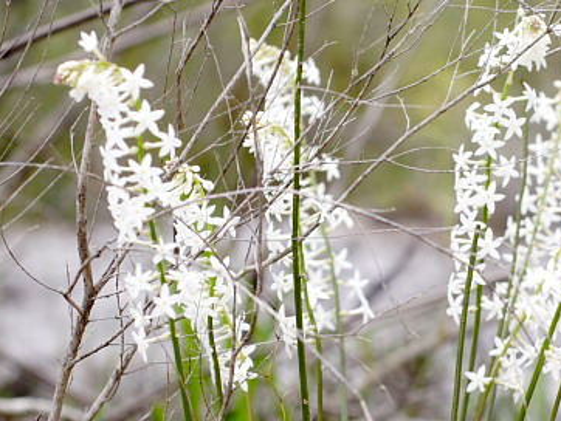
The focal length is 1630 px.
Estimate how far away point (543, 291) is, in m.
0.713
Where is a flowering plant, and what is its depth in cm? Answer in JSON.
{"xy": [504, 359], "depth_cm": 72.0}
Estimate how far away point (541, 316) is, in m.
0.702
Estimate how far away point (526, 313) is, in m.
0.710
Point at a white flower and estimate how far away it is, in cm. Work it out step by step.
Pixel: (161, 215)
Opposite edges: (87, 33), (236, 386)
Size in the image = √((236 − 87)² + (386 − 33)²) = 383 px
Physical size ≈ 16.3 cm
Distance = focal length × physical size ÷ size in the image = 1630 × 16.3 ÷ 383 = 69.4 cm
